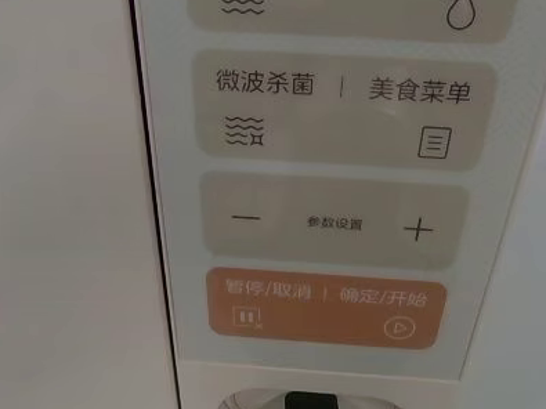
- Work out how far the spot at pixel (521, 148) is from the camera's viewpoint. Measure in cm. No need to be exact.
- About 11 cm from the camera.
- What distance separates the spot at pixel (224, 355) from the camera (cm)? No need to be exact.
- 15 cm.
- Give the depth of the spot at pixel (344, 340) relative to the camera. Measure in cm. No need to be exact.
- About 14 cm.
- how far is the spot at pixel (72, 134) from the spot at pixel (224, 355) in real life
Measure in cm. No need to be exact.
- It's about 7 cm.
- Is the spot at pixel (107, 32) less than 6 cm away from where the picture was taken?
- No.
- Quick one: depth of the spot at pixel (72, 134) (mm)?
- About 118 mm.
